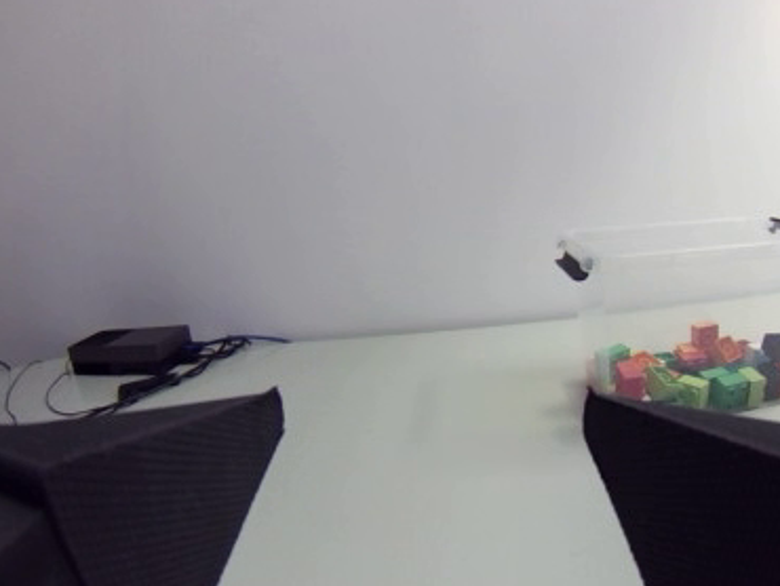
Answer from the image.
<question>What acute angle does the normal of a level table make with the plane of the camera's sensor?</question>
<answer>13°</answer>
